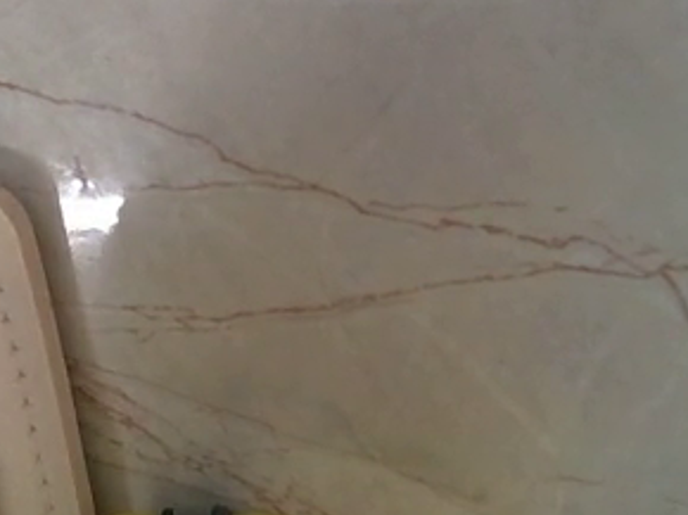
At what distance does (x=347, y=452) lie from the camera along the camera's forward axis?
0.085m

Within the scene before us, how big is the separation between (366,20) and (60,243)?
3.3 cm

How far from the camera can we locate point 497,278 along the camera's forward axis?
0.075 metres

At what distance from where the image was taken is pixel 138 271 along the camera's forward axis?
7.9cm

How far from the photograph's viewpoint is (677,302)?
7.5 cm

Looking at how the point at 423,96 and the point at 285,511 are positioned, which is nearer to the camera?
the point at 423,96

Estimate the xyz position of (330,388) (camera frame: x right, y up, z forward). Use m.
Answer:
(-0.001, -0.011, 0.082)

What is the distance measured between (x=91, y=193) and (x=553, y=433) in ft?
0.142

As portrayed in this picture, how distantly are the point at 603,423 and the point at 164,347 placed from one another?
0.037 meters

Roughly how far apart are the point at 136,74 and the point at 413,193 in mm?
23

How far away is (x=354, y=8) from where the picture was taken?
67mm

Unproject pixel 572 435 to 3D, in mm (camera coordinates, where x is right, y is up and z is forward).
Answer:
(18, -14, 81)

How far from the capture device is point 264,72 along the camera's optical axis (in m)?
0.070

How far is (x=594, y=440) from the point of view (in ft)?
0.267

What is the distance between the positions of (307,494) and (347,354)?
0.053 feet

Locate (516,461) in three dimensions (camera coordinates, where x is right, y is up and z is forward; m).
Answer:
(0.014, -0.017, 0.083)

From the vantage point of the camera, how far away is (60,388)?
83 mm

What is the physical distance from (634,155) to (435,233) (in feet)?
0.049

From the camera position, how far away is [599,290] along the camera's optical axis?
0.075m
